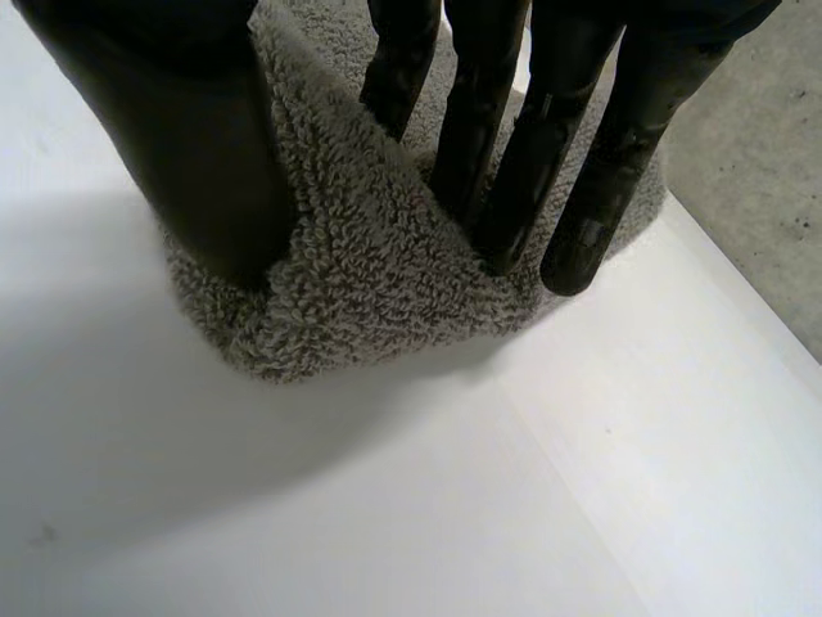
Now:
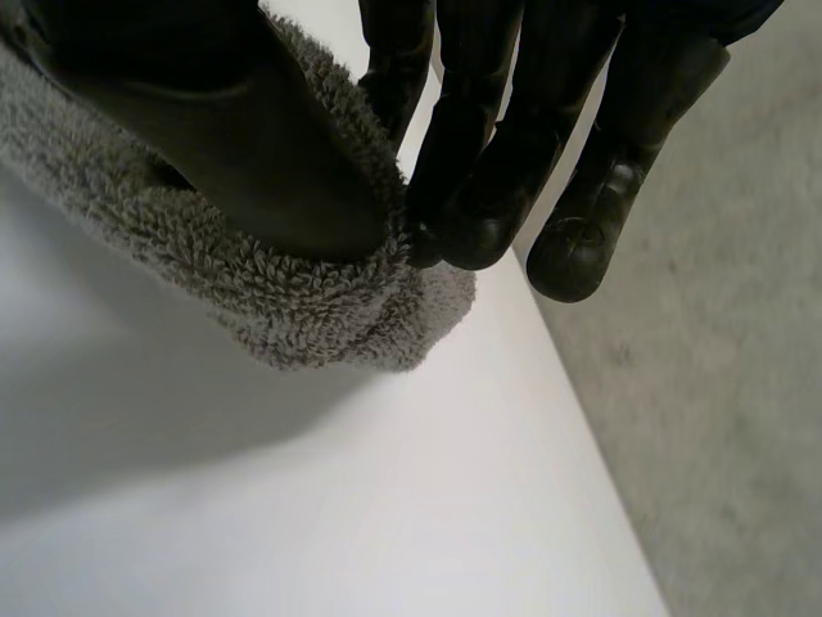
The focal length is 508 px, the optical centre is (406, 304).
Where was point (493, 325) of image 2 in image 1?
[651, 226]
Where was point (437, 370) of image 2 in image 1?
[622, 274]
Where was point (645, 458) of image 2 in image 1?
out of view
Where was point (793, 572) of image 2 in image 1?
out of view
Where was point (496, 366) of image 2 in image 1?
[671, 266]
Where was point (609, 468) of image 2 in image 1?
[815, 358]
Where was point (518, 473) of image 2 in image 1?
[737, 369]
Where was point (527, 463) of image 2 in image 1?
[740, 358]
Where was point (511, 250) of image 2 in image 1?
hidden
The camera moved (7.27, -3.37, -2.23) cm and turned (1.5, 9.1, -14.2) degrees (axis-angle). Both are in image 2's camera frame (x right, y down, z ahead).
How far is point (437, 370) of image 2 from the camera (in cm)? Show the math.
Match in image 1: (622, 274)
Lens distortion: small
Without the rotation = (622, 274) rotated by (-1.5, -9.1, 14.2) degrees = (532, 330)
Parallax in x = 532 - 437 = 95 px
Pixels from centre = 532 - 406 = 126 px
Depth = (focal length * move right - pixels from centre * move ahead) / parallax = (508 * 7.27 - 126 * (-2.23)) / 95 = (3693.16 - (-280.98)) / 95 = 3974.14 / 95 = 41.8 cm
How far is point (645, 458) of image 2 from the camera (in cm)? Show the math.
Match in image 1: out of view, so can't triangulate
Depth by eye ~ 60.5 cm
